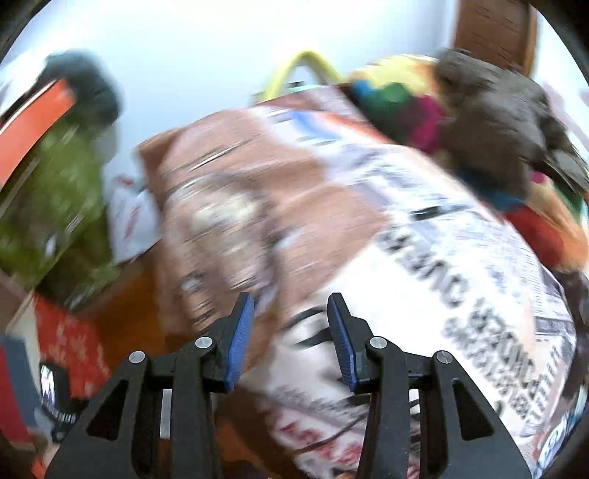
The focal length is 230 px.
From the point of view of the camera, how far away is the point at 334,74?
3.382ft

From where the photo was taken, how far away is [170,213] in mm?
221

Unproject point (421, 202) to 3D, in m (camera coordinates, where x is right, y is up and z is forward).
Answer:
(0.180, 0.056, 0.266)

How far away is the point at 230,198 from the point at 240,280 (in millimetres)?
91

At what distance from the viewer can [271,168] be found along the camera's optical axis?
26.7cm

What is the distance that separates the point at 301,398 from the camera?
0.186 metres

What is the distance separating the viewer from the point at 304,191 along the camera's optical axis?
0.275m

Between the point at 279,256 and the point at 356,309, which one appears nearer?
the point at 356,309

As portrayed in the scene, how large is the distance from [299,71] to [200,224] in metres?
1.196

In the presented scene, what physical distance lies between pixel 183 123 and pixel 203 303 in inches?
37.49

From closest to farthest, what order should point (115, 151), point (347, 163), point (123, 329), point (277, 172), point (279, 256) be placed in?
point (279, 256) → point (277, 172) → point (347, 163) → point (123, 329) → point (115, 151)

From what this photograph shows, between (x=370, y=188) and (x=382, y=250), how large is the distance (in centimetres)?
9.7

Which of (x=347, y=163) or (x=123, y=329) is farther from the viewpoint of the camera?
(x=123, y=329)

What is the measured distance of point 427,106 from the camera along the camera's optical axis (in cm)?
41.4

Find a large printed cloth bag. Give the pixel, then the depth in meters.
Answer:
(368,258), 0.222 meters

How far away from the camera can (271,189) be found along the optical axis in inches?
10.51

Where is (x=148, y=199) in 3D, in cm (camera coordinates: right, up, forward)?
(-50.7, 16.4, 70.7)

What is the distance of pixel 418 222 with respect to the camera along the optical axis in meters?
0.247
